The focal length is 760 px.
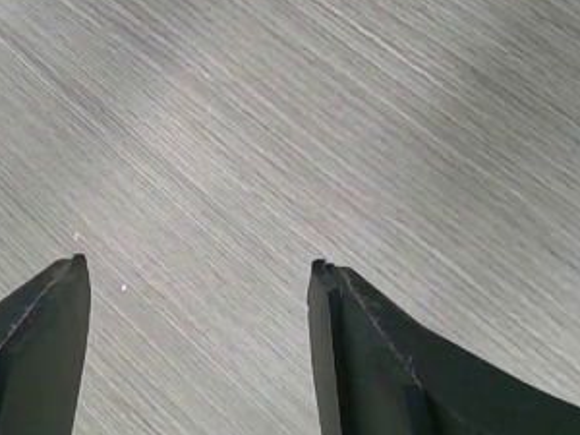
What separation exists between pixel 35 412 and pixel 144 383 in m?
0.258

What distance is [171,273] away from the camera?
1.121 feet

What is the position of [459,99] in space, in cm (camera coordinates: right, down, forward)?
(6.2, -4.4, 28.7)

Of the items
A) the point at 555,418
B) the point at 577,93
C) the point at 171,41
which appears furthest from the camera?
the point at 171,41

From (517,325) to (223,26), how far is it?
16.6 cm

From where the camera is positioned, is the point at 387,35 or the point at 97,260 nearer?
the point at 387,35

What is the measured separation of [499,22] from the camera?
10.91 inches

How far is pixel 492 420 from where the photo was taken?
76 millimetres

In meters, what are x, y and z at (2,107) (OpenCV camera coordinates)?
(-0.143, -0.055, 0.362)

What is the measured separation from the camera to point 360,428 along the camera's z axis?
0.368 ft

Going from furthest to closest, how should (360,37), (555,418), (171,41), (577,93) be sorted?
(171,41)
(360,37)
(577,93)
(555,418)

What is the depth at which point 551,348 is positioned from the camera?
29.0cm

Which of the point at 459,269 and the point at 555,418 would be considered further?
the point at 459,269

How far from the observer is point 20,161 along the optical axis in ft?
1.191

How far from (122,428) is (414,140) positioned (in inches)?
7.77

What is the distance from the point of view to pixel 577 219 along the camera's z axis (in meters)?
0.279

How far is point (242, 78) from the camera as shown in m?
0.315

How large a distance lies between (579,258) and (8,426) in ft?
0.767

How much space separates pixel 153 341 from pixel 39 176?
9.8 cm

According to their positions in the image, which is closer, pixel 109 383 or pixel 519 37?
pixel 519 37

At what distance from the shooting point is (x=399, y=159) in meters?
0.298

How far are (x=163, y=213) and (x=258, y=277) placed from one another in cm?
5.2

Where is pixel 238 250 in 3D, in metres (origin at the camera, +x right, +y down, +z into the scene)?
(-0.023, 0.014, 0.328)
